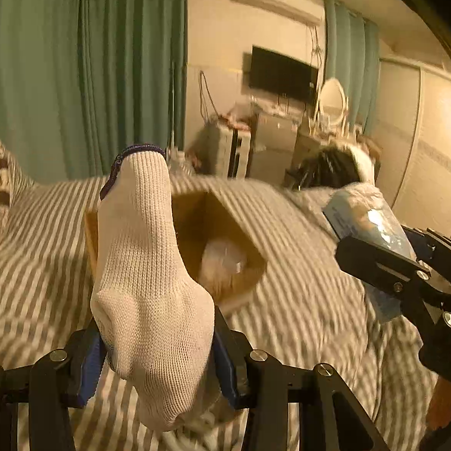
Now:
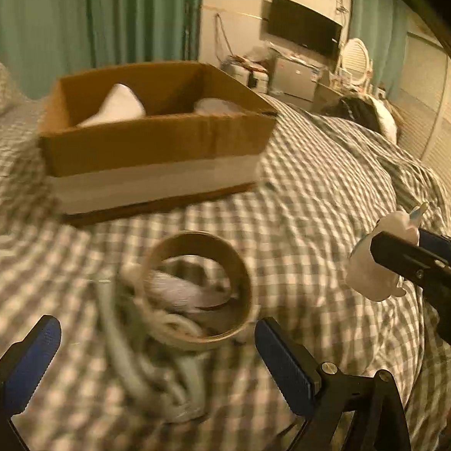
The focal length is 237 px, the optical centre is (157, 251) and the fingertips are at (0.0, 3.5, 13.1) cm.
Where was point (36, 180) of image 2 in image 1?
[73, 305]
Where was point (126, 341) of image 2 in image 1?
[172, 431]
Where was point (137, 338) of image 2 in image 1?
[178, 428]
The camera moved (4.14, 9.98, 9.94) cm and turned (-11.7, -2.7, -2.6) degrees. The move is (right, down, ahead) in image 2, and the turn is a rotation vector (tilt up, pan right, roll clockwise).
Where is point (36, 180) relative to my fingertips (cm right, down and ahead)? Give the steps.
Match in image 1: (73, 305)
Lens distortion: too large to triangulate
Estimated depth ~ 25.9 cm
Right of the camera ~ -15.2 cm
Down from the camera ~ -8.9 cm
From the fingertips = (right, down, depth) - fingertips = (-15.2, -8.9, 25.9) - (0.0, 3.5, 13.1) = (-15.2, -12.4, 12.8) cm
Between the fingers? no
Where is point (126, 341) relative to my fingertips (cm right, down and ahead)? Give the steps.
Match in image 1: (172, 431)
Lens distortion: large, but it mostly cancels out here
Corrected for the turn = (172, 431) rotated by (11.7, 2.7, 2.6) degrees = (175, 365)
Parallax in x = 175 - 126 = 49 px
Pixels from centre = 175 - 157 = 18 px
Depth = (focal length * move right - pixels from centre * move ahead) / parallax = (237 * 4.14 - 18 * 9.94) / 49 = (981.18 - 178.92) / 49 = 802.26 / 49 = 16.4 cm
Right of the camera ~ -2.3 cm
Down from the camera ~ 6.6 cm
From the fingertips = (right, down, depth) - fingertips = (-2.3, 6.6, 16.4) - (0.0, 3.5, 13.1) = (-2.3, 3.1, 3.3) cm
Between the fingers? no
